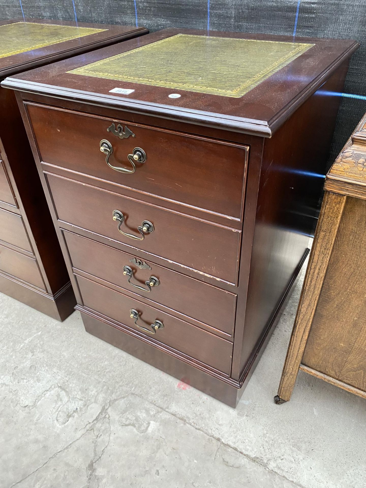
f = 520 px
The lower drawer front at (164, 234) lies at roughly 4ft from the camera.
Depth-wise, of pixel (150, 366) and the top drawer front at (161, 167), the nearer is the top drawer front at (161, 167).
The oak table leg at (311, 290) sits 4ft from the camera.
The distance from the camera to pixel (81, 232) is 4ft.
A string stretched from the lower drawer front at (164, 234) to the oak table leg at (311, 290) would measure 1ft.
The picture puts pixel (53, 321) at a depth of 5ft.
